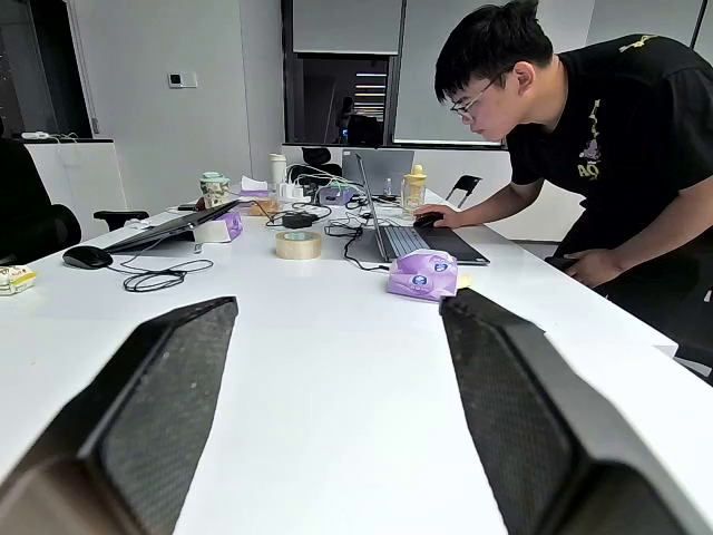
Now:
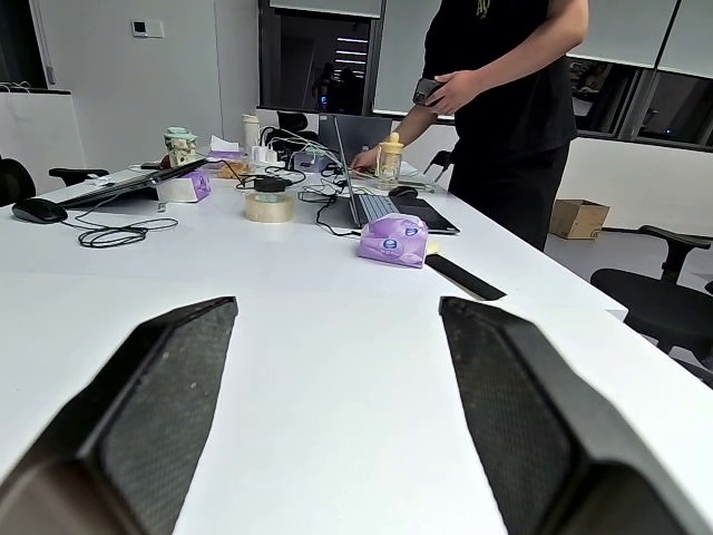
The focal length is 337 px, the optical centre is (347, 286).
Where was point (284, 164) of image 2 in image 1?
[310, 199]
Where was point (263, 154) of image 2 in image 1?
[290, 190]
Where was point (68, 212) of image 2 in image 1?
[113, 257]
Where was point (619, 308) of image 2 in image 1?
[669, 343]
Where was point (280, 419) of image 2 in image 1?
[317, 474]
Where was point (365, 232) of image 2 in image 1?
[394, 268]
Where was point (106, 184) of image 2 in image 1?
[147, 227]
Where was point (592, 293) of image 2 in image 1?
[638, 328]
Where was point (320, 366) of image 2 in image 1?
[355, 414]
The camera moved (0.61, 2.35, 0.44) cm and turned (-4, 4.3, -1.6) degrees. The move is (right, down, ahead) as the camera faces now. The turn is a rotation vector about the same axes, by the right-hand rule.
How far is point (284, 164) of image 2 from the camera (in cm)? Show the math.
Same point in image 1: (310, 199)
Lens distortion: small
Corrected for the turn = (310, 199) rotated by (4, -4.3, 1.6) degrees = (286, 171)
Disparity in y = 171 - 164 = 7 px, too small to triangulate
Depth by eye ≈ 132.9 cm
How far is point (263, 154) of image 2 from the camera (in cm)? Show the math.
Same point in image 1: (290, 190)
Lens distortion: small
Corrected for the turn = (290, 190) rotated by (4, -4.3, 1.6) degrees = (265, 160)
Disparity in y = 160 - 154 = 6 px, too small to triangulate
Depth by eye ≈ 127.9 cm
